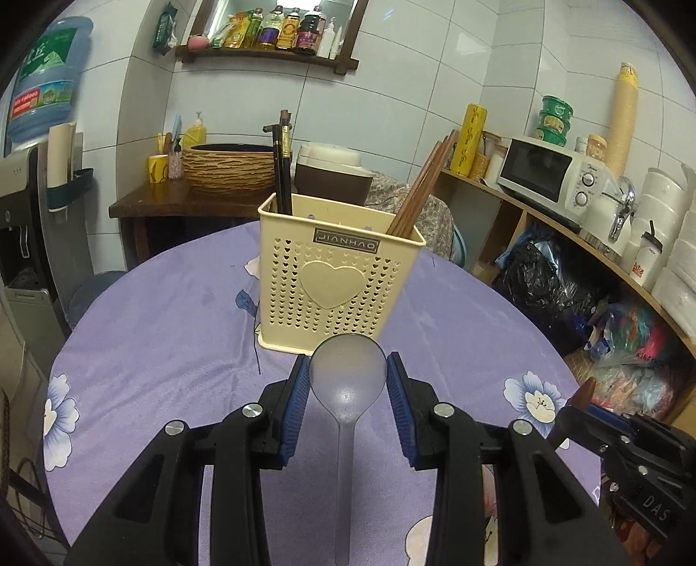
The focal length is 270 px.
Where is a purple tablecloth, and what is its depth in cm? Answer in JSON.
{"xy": [174, 340], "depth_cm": 24.7}
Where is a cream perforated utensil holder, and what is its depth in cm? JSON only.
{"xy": [339, 279], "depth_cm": 23.0}
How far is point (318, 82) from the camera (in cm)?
85.7
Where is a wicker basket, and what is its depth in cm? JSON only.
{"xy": [226, 168], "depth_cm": 62.3}
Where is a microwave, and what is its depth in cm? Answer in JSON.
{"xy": [544, 179], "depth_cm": 69.3}
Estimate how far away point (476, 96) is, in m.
1.006
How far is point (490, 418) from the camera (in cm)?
25.5
